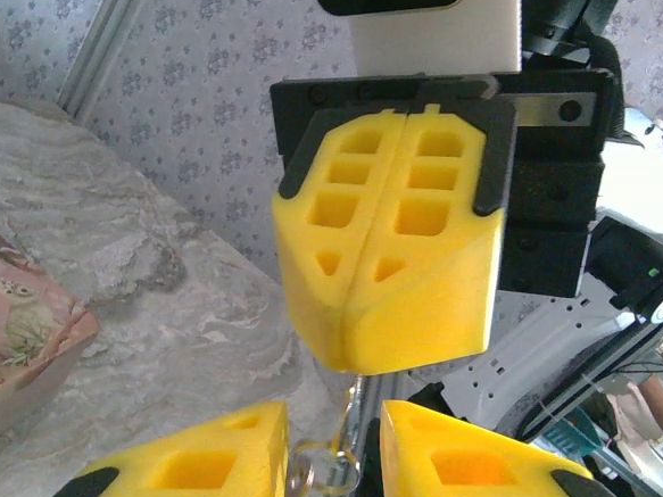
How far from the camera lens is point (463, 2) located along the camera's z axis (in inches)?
4.68

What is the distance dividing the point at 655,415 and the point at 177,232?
141.7 cm

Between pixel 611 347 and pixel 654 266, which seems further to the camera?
pixel 611 347

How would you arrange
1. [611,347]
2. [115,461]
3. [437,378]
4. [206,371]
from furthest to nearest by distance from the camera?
[437,378] > [611,347] > [206,371] > [115,461]

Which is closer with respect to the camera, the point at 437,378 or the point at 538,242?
the point at 538,242

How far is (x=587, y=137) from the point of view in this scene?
130mm

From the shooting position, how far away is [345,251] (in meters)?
0.087

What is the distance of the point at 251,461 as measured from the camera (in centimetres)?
6.6

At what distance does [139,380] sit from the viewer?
0.434 meters

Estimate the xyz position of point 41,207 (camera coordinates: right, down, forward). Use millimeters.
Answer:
(-356, -50, 540)

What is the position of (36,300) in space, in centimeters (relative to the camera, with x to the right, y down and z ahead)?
(-21.8, 3.9, 32.5)

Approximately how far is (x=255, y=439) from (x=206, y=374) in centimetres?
45.9

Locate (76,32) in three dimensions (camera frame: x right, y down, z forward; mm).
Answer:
(-429, -364, 747)

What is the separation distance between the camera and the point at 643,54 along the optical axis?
0.650 m

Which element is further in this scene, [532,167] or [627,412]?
[627,412]

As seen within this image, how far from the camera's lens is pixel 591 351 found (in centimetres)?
71.2

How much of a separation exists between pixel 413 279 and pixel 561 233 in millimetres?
79

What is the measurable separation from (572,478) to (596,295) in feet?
1.374

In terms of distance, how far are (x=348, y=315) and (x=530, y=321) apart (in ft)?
1.401

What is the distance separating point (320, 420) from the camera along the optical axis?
559 mm

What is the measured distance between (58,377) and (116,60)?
2.194ft

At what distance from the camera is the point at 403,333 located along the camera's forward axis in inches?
3.26

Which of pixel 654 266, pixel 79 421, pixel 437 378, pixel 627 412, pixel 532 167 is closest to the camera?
pixel 532 167
